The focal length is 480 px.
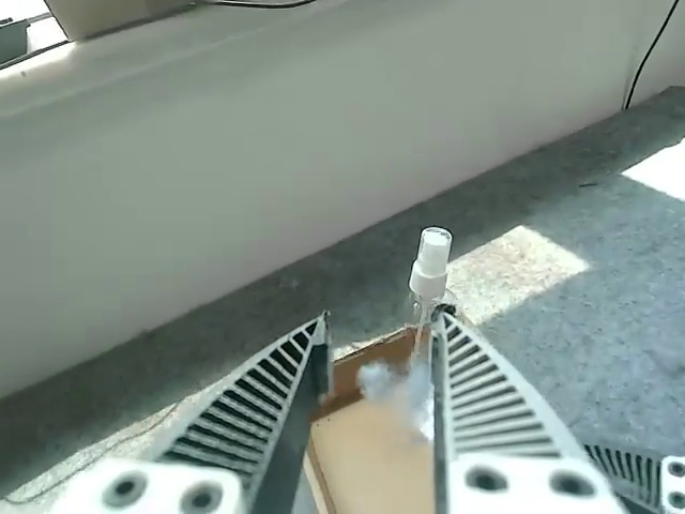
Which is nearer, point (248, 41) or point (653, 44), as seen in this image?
point (248, 41)

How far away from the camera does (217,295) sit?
1.682ft

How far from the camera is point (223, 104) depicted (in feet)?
1.360

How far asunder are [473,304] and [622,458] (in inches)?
10.46

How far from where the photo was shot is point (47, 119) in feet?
1.190

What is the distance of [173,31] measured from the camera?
0.341 meters

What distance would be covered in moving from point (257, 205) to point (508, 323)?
0.260m

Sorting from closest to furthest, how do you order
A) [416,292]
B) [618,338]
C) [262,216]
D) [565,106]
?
[416,292], [618,338], [262,216], [565,106]

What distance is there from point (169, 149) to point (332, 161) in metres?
0.158

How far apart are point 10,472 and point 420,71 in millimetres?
514

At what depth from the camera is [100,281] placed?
0.449 meters

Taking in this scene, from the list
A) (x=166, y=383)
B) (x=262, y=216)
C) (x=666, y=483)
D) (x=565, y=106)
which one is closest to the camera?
(x=666, y=483)

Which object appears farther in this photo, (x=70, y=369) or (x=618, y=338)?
(x=70, y=369)

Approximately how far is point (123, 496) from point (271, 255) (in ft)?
1.465

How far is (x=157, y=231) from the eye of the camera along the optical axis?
44.9 cm

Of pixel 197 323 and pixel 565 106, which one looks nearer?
pixel 197 323

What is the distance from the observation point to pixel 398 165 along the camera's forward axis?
0.531 metres

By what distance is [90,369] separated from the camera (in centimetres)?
47.2

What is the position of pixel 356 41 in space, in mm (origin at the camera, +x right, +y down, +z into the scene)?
(13, -194, 438)

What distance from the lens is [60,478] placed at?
384mm

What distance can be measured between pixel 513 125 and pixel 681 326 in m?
0.296

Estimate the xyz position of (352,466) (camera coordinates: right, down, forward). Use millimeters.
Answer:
(7, 147, 340)

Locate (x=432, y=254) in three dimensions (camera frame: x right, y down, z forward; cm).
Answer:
(5.4, -0.1, 28.8)
